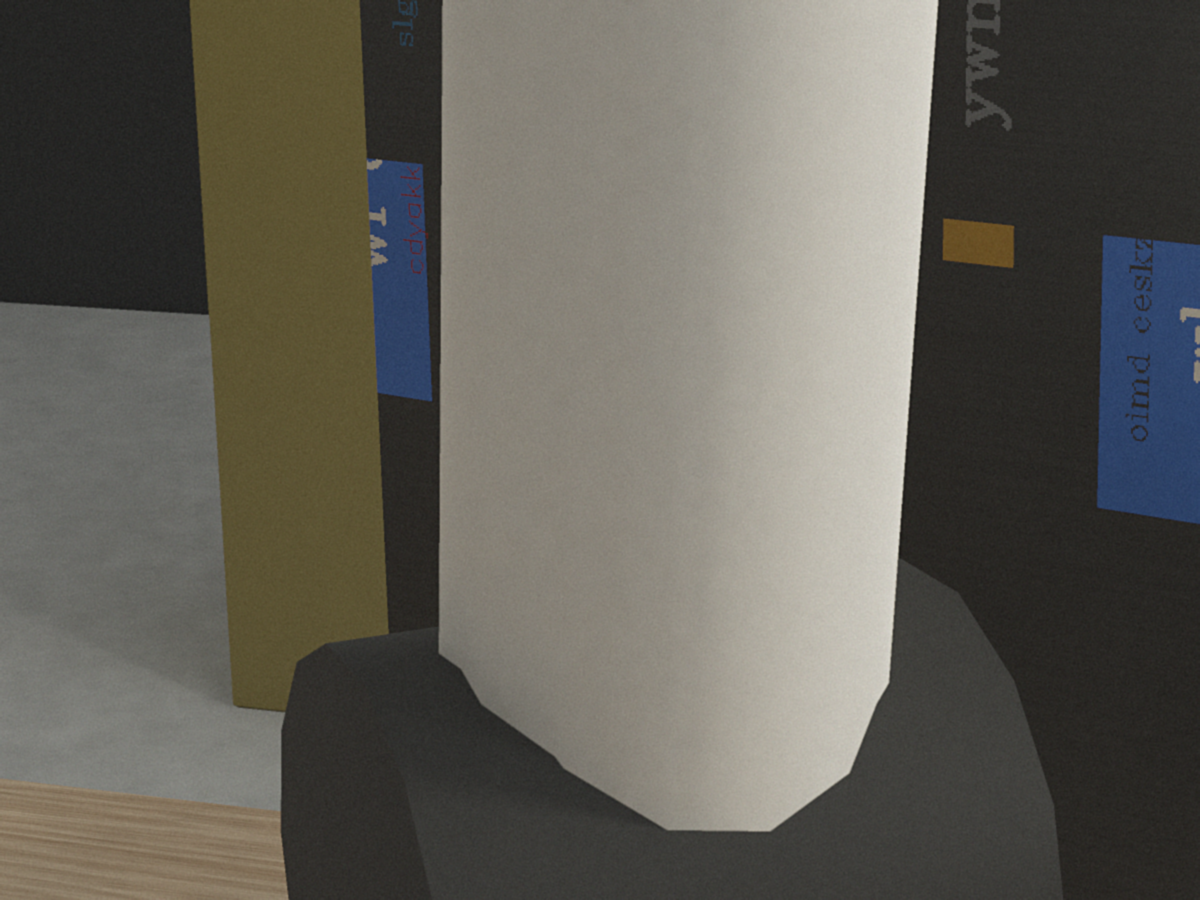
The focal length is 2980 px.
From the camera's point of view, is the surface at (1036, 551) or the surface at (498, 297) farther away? surface at (1036, 551)
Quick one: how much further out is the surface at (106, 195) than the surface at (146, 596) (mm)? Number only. 1344
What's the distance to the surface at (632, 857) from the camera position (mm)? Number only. 392
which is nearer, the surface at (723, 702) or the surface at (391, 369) surface at (723, 702)
